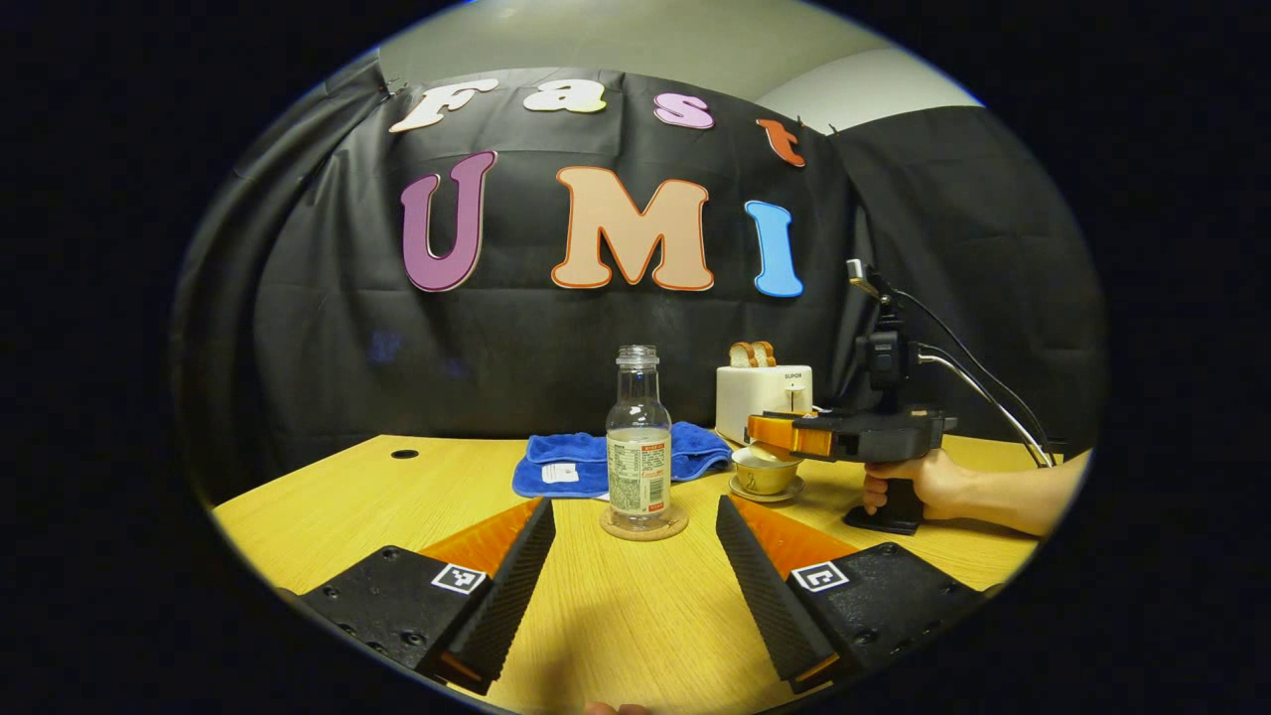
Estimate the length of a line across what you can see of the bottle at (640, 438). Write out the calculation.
True size ≈ 5.5 cm
Endpoints: (607, 438), (670, 438)
Size in the image = 670 − 607 = 63 px
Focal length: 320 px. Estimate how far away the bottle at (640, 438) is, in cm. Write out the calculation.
Distance = focal length × true size ÷ size in the image = 320 × 5.5 ÷ 63 = 27.9 cm
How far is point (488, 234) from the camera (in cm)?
52.2
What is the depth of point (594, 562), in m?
0.220
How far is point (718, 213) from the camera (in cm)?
64.9
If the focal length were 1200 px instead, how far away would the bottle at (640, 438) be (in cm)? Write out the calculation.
Distance = focal length × true size ÷ size in the image = 1200 × 5.5 ÷ 63 = 104.8 cm
